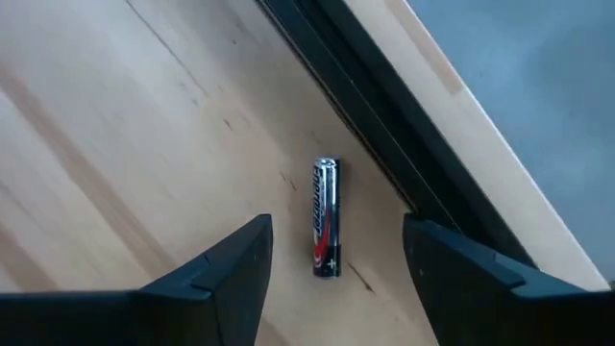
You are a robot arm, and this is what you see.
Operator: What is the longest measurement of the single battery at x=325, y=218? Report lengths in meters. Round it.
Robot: 0.04
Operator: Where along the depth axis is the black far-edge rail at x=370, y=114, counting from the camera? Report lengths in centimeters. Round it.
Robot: 11
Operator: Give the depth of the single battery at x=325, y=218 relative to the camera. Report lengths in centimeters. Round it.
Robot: 11
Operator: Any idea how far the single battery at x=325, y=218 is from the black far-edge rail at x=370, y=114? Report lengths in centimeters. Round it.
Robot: 4
